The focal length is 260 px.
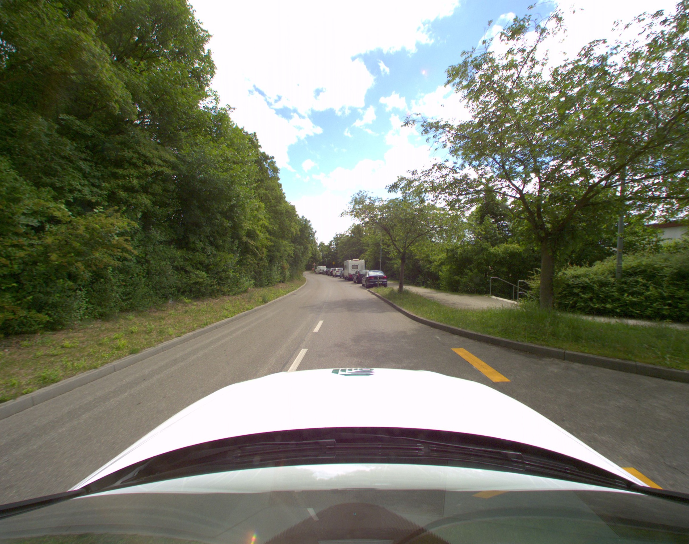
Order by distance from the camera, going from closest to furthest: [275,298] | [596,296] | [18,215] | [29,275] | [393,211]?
1. [18,215]
2. [29,275]
3. [596,296]
4. [393,211]
5. [275,298]

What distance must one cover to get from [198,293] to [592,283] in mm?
14139

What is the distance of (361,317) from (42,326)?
283 inches

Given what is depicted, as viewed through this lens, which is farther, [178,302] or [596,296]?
[178,302]

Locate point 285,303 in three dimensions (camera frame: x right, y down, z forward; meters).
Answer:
(-3.17, 1.60, 12.72)

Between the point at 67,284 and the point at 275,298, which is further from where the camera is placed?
the point at 275,298

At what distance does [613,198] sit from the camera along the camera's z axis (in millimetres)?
6456

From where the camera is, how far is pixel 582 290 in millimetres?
8286

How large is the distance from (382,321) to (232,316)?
4.71 meters

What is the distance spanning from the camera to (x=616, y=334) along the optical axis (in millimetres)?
4628

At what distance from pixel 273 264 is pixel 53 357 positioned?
50.8 ft

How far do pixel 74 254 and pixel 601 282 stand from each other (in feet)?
44.7

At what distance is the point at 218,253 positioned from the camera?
1105 cm

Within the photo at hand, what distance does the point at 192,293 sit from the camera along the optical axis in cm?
1016

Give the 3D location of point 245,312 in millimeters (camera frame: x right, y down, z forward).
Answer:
(-3725, 1488, 9241)

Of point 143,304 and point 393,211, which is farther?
point 393,211

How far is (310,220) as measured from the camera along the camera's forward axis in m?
29.4

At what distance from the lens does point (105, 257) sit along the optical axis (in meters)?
5.29

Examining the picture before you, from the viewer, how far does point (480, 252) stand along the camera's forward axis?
14.8 meters

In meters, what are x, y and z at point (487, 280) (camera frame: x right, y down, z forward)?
(7.66, 0.56, 14.25)

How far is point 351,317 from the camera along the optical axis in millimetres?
8560

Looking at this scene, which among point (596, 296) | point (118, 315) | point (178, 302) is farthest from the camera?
point (178, 302)

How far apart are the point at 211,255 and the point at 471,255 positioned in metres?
13.8
